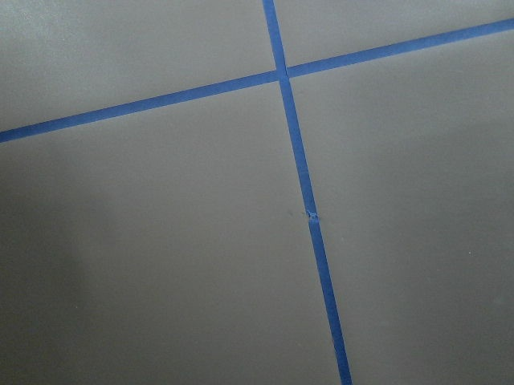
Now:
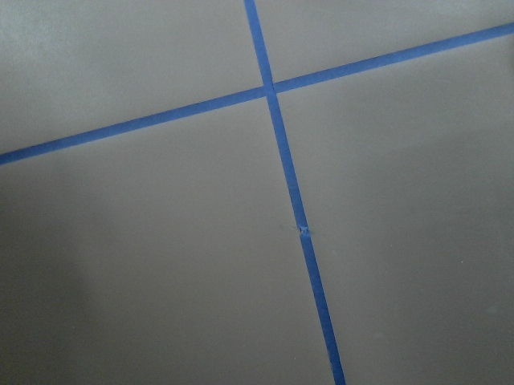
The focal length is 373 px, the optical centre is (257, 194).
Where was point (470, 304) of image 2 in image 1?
[475, 295]
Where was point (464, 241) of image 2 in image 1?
[472, 231]
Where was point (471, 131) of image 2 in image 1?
[482, 122]
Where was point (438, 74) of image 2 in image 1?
[452, 64]
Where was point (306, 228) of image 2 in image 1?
[315, 214]
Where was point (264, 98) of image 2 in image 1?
[277, 82]
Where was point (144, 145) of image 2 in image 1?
[153, 126]
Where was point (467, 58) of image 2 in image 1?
[482, 48]
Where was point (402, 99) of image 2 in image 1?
[415, 88]
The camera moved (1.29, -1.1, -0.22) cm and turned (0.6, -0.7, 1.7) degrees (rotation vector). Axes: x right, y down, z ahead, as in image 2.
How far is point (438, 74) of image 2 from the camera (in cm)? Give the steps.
In image 1: (452, 64)
Lens distortion: small
With the camera's turn undone = (452, 64) rotated by (-0.6, 0.7, -1.7) degrees = (453, 62)
Shift in x = 453 − 438 = 15 px
Pixels from centre = 453 − 257 = 196 px
Depth = (focal length × move right − pixels from centre × move ahead) ÷ shift = (373 × 1.29 − 196 × (-0.22)) ÷ 15 = (481.17 − (-43.12)) ÷ 15 = 524.29 ÷ 15 = 35.0 cm
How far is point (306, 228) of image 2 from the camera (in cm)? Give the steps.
In image 1: (315, 214)
Lens distortion: small
With the camera's turn undone = (315, 214) rotated by (-0.6, 0.7, -1.7) degrees = (320, 216)
Shift in x = 320 − 306 = 14 px
Pixels from centre = 320 − 257 = 63 px
Depth = (focal length × move right − pixels from centre × move ahead) ÷ shift = (373 × 1.29 − 63 × (-0.22)) ÷ 14 = (481.17 − (-13.86)) ÷ 14 = 495.03 ÷ 14 = 35.4 cm
